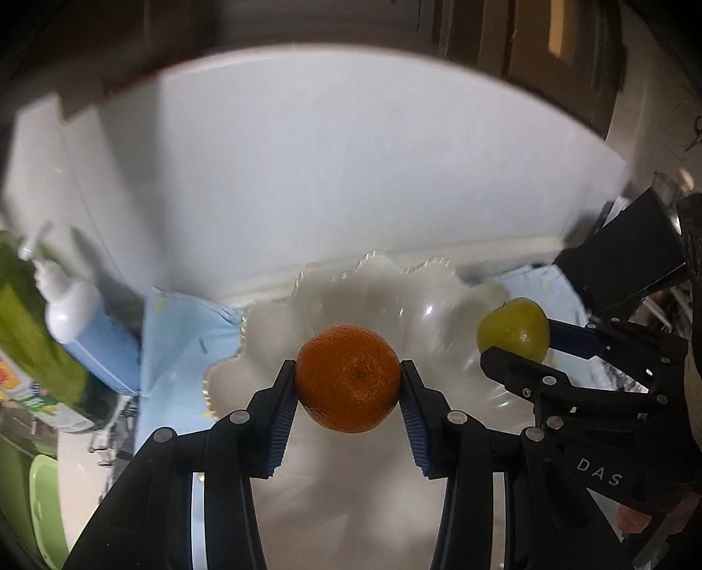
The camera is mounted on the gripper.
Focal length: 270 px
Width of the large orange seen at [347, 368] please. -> Approx. 1.6 inches
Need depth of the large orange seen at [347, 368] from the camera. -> Approx. 3.8 inches
